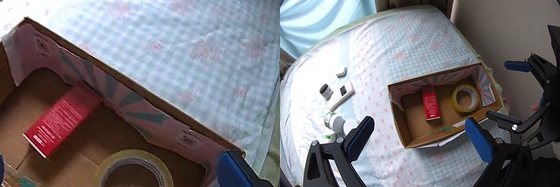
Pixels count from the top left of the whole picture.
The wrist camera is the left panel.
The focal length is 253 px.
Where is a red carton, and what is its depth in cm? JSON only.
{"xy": [61, 120], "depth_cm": 30.8}
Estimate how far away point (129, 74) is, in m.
0.385
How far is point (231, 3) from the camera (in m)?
0.465
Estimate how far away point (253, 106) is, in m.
0.366
